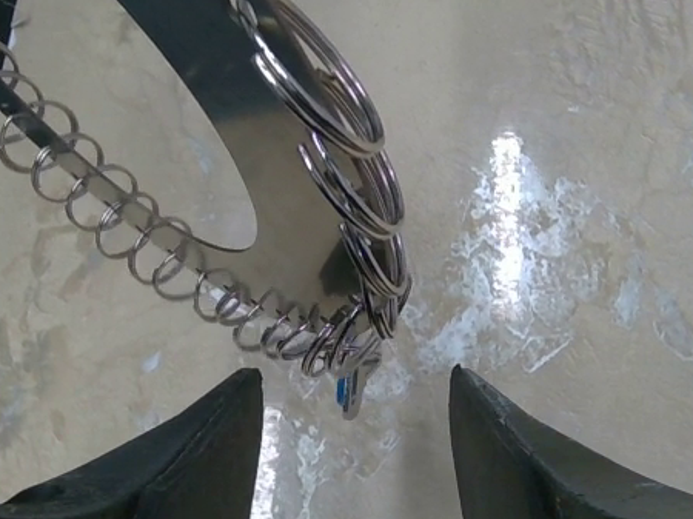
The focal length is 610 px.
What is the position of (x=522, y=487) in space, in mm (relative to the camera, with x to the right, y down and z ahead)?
(24, 30, 78)

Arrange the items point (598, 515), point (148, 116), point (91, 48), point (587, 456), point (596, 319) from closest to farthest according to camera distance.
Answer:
point (598, 515)
point (587, 456)
point (596, 319)
point (148, 116)
point (91, 48)

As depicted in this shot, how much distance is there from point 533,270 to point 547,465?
17.9 centimetres

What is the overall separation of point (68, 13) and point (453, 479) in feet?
1.023

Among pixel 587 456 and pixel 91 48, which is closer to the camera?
pixel 587 456

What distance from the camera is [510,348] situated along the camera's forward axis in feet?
0.800

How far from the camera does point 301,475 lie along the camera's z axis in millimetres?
239

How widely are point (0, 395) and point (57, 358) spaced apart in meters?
0.031

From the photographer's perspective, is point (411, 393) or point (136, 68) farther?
point (136, 68)

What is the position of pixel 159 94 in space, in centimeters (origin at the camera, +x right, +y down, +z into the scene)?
(-9.4, -8.2, 31.3)

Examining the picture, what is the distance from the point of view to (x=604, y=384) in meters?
0.234

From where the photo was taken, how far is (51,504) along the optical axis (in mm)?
67

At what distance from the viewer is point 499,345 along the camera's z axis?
245mm

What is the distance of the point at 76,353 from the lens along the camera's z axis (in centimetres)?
27.3

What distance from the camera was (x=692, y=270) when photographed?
0.798 feet

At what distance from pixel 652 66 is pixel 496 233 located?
0.351ft

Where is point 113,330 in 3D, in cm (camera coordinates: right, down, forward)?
(-10.5, 3.2, 27.3)

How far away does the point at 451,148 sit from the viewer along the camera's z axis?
278 millimetres

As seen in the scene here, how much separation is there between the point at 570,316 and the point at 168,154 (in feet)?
0.657

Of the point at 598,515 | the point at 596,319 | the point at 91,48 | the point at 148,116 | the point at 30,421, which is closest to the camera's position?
the point at 598,515

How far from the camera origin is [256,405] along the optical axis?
0.138 m

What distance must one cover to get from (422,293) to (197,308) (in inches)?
3.92

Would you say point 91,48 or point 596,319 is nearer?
point 596,319
